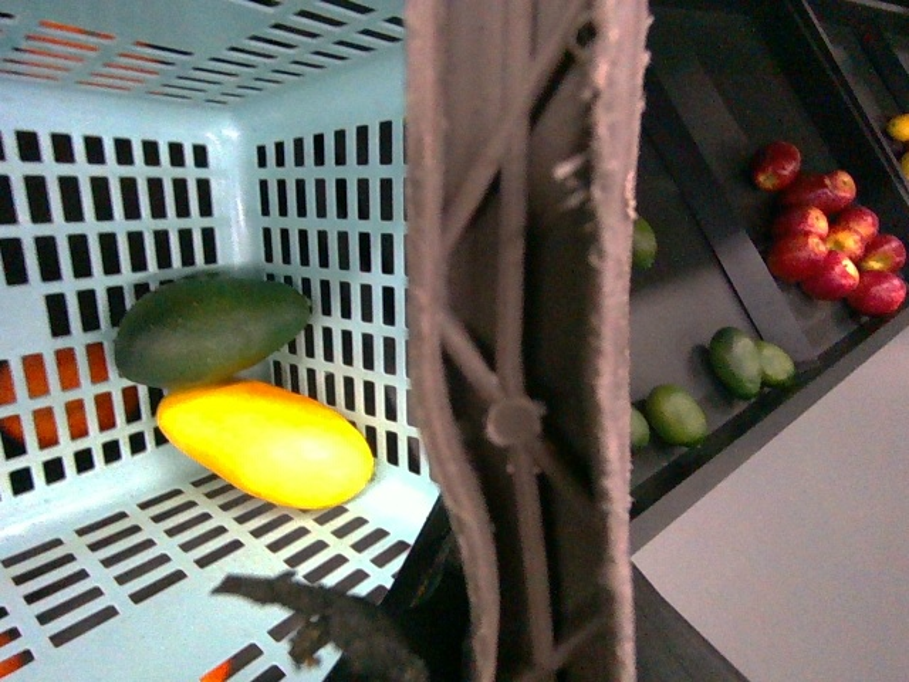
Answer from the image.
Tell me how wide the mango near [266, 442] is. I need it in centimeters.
About 5.6 centimeters.
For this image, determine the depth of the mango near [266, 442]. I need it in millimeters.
About 278 millimeters.
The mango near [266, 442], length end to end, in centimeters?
About 11.4 centimeters.
